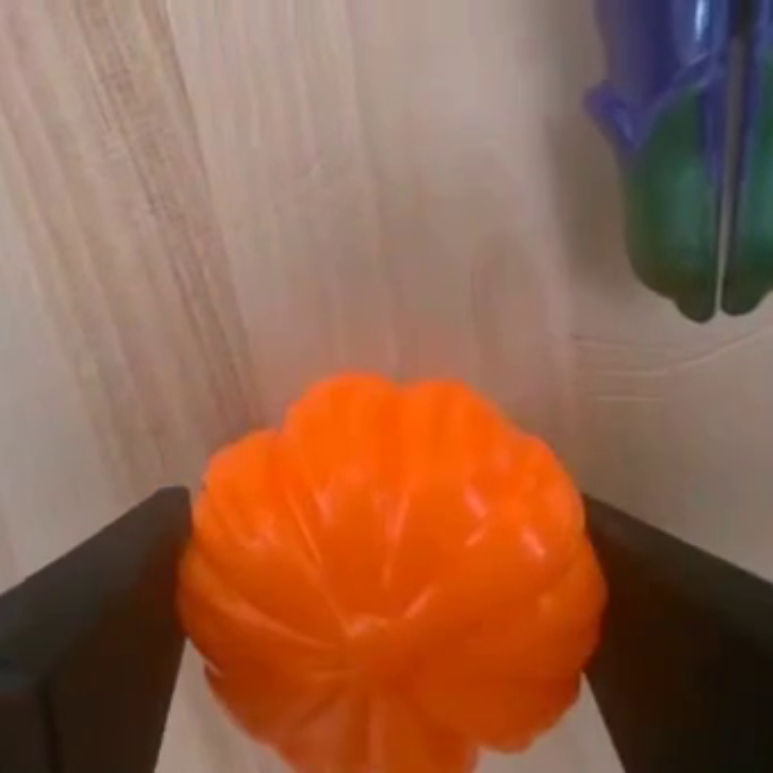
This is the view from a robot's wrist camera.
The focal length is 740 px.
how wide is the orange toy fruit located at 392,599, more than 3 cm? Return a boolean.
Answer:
True
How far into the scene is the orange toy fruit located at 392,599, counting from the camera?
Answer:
7.5 cm
